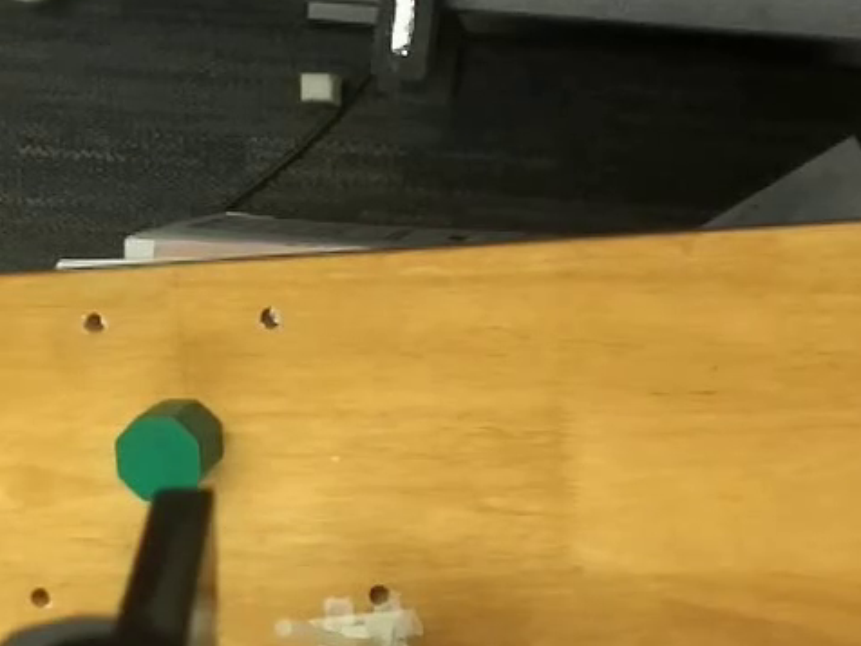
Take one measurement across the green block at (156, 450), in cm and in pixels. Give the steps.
Actual span: about 4.6 cm
Edge pixels: (117, 461), (221, 433)
Apparent span = sqrt((221 - 117)^2 + (461 - 433)^2) = 108 px
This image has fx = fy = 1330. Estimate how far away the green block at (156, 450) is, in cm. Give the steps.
Depth = focal length * actual span / apparent span = 1330 * 4.6 / 108 = 56.6 cm
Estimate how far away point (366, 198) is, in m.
1.32
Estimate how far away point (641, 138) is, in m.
1.27
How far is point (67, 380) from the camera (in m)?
0.60
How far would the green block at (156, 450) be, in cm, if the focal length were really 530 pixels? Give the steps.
Depth = focal length * actual span / apparent span = 530 * 4.6 / 108 = 22.6 cm
